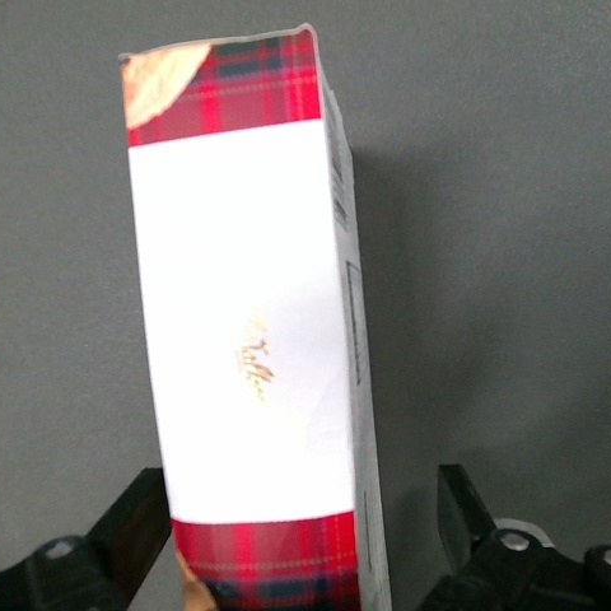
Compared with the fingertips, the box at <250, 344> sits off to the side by 4 millimeters left.
